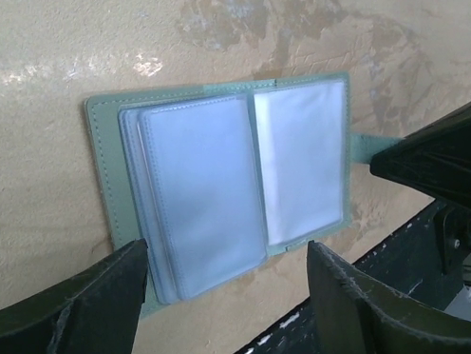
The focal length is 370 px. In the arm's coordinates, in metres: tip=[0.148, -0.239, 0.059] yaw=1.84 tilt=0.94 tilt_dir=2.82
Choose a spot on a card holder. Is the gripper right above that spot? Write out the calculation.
Card holder: at (236, 175)
Going straight down, the gripper lands at: (184, 233)
Error right in the picture ≈ 0.030 m
Error up in the picture ≈ 0.026 m
Picture right, in the arm's axes = (cos(yaw), sin(yaw)) = (cos(1.84), sin(1.84)) = (-0.266, 0.964)
Picture up, in the arm's axes = (-sin(yaw), cos(yaw)) = (-0.964, -0.266)
Move = error right × picture right + error up × picture up = 0.030 × (-0.266, 0.964) + 0.026 × (-0.964, -0.266) = (-0.033, 0.022) m
New position = tip + move = (0.148, -0.239) + (-0.033, 0.022) = (0.115, -0.217) m
Length of the move = √((-0.033)² + 0.022²) = 0.040 m
Lined up (within 0.02 m)? 0.040 ≥ 0.02, so no
